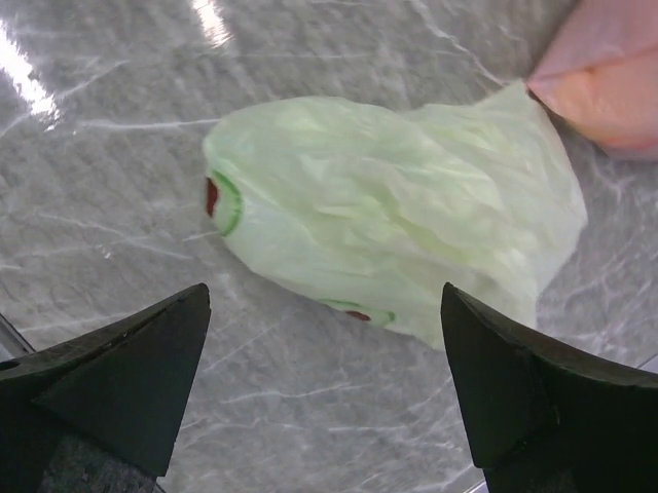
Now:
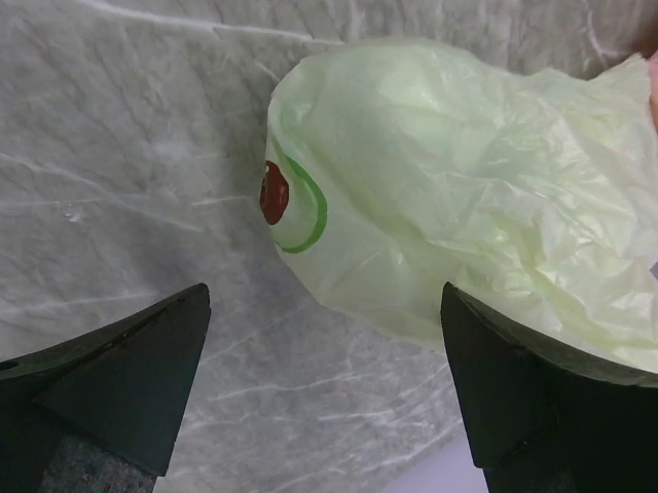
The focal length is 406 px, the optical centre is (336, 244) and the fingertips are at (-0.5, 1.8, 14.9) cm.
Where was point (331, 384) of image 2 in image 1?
[331, 393]
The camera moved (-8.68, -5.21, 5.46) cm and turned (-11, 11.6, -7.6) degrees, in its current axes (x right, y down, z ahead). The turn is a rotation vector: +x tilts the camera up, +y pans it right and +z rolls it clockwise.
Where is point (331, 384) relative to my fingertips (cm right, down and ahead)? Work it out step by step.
In image 1: (331, 393)
Lens distortion: small
With the camera's turn undone = (331, 393) rotated by (11, -11.6, 7.6) degrees = (235, 305)
Shift in x = 235 - 331 = -96 px
Pixels from centre = 235 - 336 = -101 px
Depth = (focal length · move right - pixels from centre · move ahead) / shift = (406 · (-8.68) - (-101) · 5.46) / (-96) = (-3524.08 - (-551.46)) / (-96) = -2972.62 / (-96) = 31.0 cm
Right of the camera = (x - centre x) · depth / focal length = (331 - 336) · 31.0 / 406 = -0.4 cm
Down from the camera = (y - centre y) · depth / focal length = (384 - 244) · 31.0 / 406 = 10.7 cm
Offset = (right, down, depth) - fingertips = (-0.4, 10.7, 31.0) - (-0.5, 1.8, 14.9) = (0.1, 8.9, 16.1) cm
Between the fingers? no
